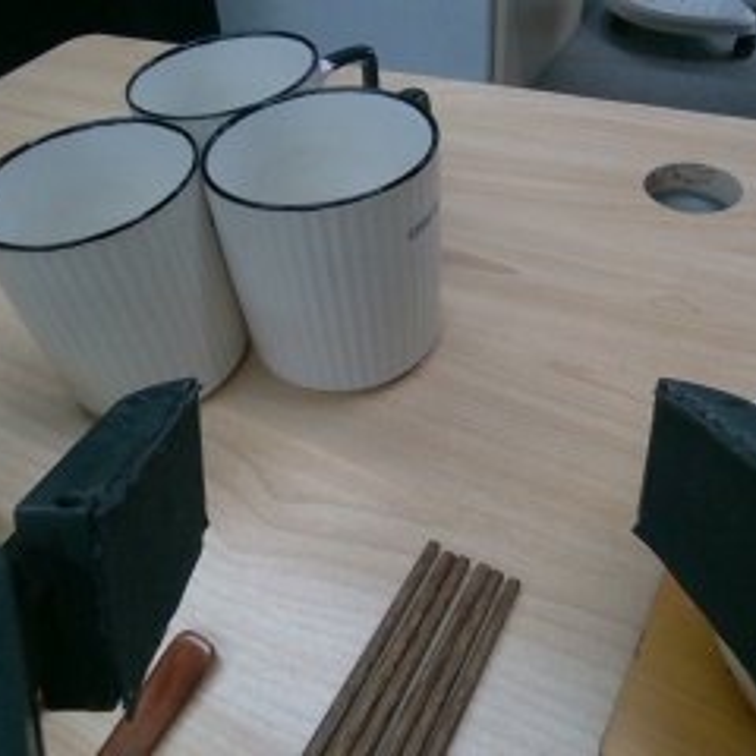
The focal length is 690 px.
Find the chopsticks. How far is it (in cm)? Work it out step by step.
Position in the image: (414, 663)
Edge pixels: (369, 643), (467, 700)
Size in the image = sqrt((467 - 369)**2 + (700 - 643)**2) = 113 px
Actual size ~ 3.4 cm
Depth = focal length * actual size / size in the image = 690 * 3.4 / 113 = 20.8 cm
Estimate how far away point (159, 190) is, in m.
0.29
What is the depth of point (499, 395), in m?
0.28
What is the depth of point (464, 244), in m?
0.35
